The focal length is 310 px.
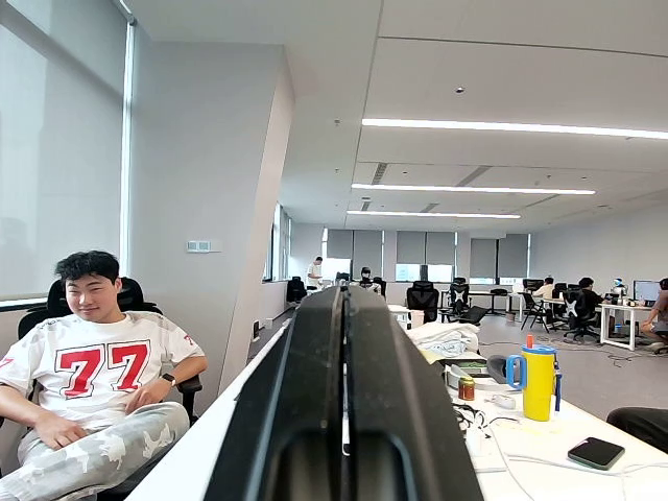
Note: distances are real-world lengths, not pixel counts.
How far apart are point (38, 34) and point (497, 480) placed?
272.7cm

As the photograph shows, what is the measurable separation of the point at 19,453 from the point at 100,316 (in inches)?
19.14

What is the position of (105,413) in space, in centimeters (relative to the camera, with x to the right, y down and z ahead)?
(-80.1, 47.7, 107.7)

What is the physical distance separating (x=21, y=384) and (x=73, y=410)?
20.0cm

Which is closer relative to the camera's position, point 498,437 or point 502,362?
point 498,437

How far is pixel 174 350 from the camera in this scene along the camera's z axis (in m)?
1.388

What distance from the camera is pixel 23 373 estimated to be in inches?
41.95

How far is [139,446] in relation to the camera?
2.701ft

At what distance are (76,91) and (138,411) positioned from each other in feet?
6.829

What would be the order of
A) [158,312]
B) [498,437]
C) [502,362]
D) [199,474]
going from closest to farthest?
[199,474]
[498,437]
[502,362]
[158,312]

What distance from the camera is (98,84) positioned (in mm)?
2070

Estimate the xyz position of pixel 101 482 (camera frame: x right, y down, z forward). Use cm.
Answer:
(-58.7, 51.2, 76.8)

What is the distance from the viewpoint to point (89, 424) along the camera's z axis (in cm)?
104.1

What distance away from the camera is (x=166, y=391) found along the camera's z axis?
118.0 centimetres

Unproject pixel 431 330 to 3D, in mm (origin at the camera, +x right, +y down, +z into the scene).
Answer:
(498, 311, 1731)

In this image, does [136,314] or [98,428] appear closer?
[98,428]

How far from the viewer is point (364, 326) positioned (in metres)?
0.072

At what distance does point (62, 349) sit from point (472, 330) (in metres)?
1.780

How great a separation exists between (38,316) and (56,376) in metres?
0.332

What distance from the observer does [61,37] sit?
69.15 inches

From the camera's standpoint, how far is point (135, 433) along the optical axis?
837 millimetres

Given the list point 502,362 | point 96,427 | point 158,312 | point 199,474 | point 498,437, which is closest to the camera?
point 199,474
